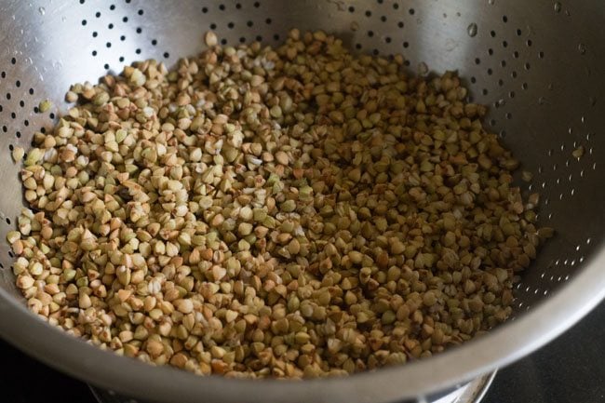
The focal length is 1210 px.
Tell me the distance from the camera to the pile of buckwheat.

Approx. 15.4 inches.

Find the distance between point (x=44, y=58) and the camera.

Approx. 15.8 inches.

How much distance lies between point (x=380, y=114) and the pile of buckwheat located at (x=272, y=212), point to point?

Approx. 2.2 inches.

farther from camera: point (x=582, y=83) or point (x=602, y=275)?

Point (x=582, y=83).

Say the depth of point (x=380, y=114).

Approx. 16.3 inches.

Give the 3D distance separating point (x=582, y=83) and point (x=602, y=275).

Approx. 3.7 inches.

